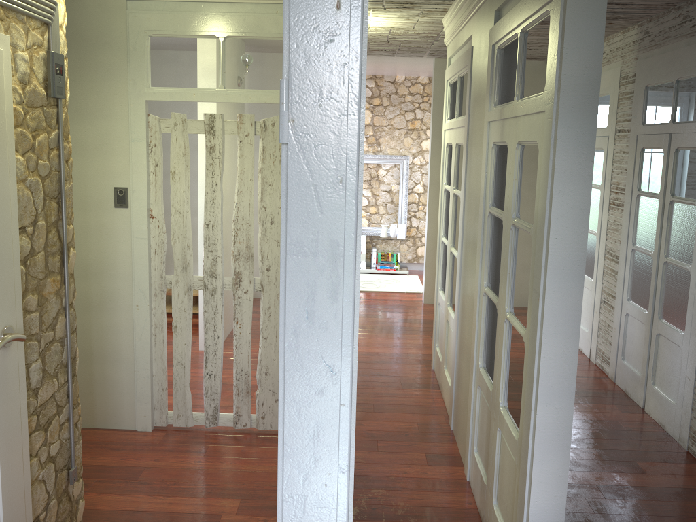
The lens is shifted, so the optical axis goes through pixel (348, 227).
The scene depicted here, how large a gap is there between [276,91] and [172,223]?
1.09 metres

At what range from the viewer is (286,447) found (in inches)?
40.2

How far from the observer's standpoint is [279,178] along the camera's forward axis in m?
3.84

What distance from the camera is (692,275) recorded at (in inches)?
156

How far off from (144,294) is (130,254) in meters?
0.28

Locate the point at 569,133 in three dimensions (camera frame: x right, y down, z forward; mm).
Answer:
(777, -330, 2115)

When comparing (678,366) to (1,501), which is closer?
(1,501)

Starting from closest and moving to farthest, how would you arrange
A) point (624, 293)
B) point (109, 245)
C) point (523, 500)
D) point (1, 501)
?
point (1, 501)
point (523, 500)
point (109, 245)
point (624, 293)

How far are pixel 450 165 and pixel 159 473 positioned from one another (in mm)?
3188

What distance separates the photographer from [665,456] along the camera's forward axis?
3893 millimetres

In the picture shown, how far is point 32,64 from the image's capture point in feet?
7.60

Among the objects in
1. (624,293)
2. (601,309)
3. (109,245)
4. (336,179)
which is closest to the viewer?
(336,179)

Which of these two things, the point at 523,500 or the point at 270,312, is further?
the point at 270,312

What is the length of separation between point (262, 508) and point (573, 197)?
7.58ft

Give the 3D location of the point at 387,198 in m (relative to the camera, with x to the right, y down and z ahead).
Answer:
(0.61, -0.45, 9.41)

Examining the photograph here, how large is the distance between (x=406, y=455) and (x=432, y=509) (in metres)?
0.58

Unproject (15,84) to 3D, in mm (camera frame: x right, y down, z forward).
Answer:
(-1214, -521, 2195)

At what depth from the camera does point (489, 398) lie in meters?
3.06

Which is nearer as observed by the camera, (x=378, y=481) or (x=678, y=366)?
(x=378, y=481)

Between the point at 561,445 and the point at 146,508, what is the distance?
220 cm

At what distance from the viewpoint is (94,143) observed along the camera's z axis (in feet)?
12.5

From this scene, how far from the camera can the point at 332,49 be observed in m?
0.93

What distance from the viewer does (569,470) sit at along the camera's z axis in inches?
145
